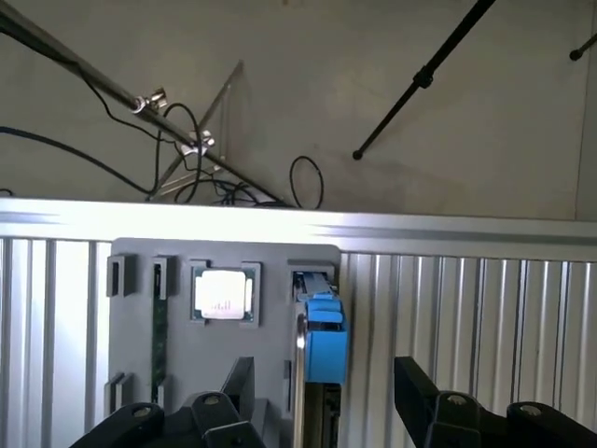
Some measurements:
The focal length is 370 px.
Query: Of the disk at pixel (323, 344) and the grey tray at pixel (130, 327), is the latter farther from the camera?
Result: Yes.
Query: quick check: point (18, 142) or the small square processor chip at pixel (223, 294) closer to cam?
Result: small square processor chip at pixel (223, 294)
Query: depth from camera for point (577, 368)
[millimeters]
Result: 343
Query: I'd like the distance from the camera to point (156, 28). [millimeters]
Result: 1172
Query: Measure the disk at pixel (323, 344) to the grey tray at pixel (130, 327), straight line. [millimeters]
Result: 224
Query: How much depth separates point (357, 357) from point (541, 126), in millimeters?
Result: 842
